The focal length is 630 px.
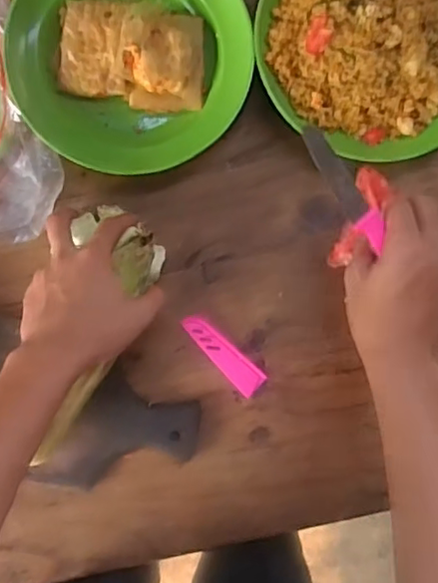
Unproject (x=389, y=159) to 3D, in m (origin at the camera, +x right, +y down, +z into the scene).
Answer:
(0.156, -0.120, 0.586)

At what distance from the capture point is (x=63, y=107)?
22.72 inches

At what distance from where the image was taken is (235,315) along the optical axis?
0.583 m

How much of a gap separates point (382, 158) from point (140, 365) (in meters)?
0.289

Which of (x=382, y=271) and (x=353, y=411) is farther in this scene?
(x=353, y=411)

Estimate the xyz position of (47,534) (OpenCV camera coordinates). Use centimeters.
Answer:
(-15.4, 21.9, 55.5)

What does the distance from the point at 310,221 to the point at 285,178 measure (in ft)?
0.152

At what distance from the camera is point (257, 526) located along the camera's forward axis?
56.7 cm

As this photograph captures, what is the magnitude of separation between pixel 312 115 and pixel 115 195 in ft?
0.639

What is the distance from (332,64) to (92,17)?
0.224m

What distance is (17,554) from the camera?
55.1 centimetres

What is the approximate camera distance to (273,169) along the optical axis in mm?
591

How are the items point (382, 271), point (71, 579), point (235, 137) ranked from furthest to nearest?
point (235, 137), point (71, 579), point (382, 271)

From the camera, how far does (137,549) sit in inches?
21.83

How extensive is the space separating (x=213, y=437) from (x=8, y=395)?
0.725 ft

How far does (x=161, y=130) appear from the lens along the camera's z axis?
58.6 centimetres

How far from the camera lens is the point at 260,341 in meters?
0.584

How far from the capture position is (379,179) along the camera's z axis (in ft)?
1.733

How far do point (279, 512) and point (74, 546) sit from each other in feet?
0.616

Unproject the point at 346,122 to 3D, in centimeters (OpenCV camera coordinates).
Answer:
(11.5, -15.4, 58.0)

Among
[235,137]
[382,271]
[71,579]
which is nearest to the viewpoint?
[382,271]

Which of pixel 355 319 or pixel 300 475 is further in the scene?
pixel 300 475

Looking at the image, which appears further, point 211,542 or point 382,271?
point 211,542
